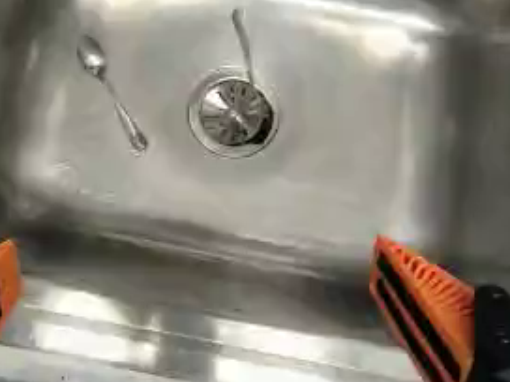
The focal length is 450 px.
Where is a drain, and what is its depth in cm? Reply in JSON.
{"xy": [231, 111], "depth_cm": 55.4}
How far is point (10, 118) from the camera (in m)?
0.512
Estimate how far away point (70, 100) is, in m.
0.545
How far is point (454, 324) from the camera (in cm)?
12.7
